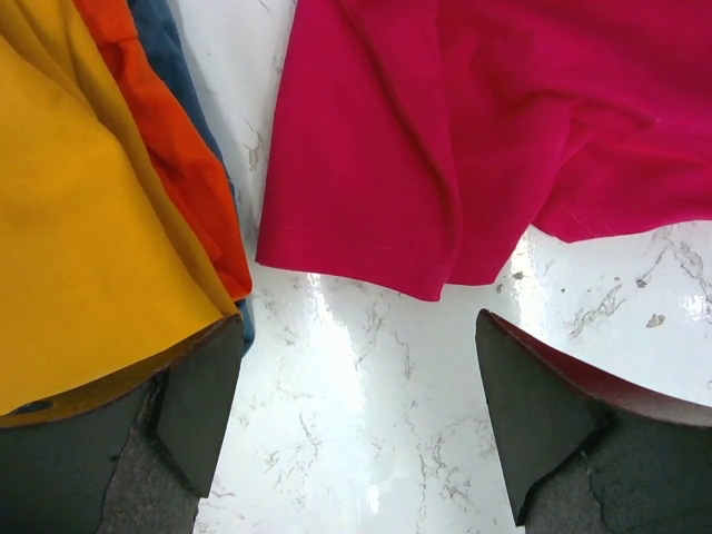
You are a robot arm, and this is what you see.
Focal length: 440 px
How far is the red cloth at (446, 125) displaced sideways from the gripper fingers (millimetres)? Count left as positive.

-43

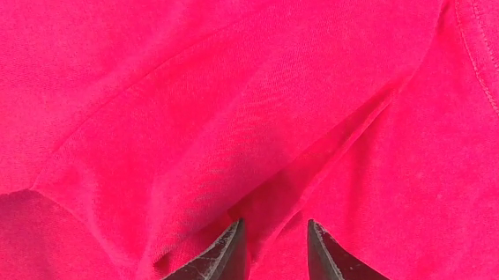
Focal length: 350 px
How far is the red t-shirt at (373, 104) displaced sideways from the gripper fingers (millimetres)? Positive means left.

-45

